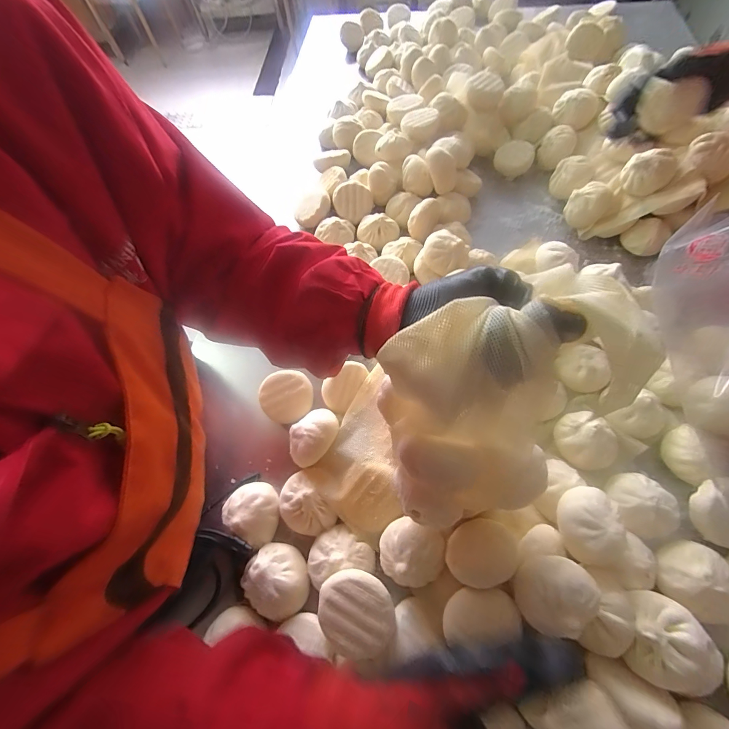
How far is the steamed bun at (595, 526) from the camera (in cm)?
37.1
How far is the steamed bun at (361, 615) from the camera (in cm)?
36.1
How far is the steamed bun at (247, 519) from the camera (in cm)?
44.7
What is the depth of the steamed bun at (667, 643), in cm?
32.8
